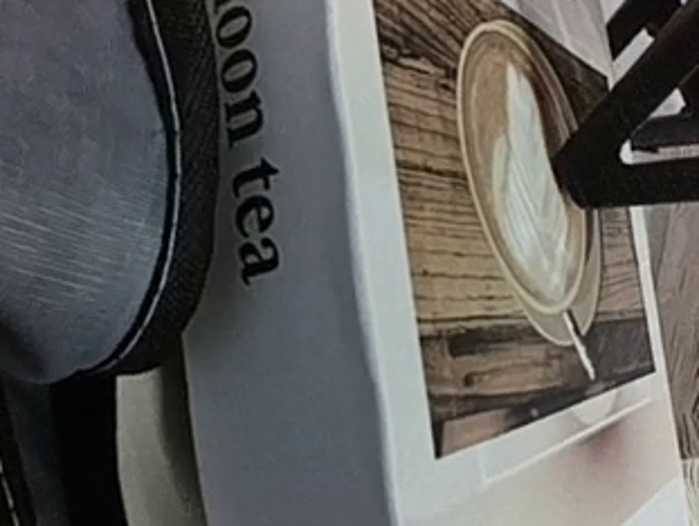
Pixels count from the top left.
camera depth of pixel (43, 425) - 11.7 cm
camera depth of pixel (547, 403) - 15.1 cm
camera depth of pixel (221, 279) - 12.1 cm
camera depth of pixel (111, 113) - 10.2 cm
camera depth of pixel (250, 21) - 12.1 cm
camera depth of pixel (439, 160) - 13.3 cm
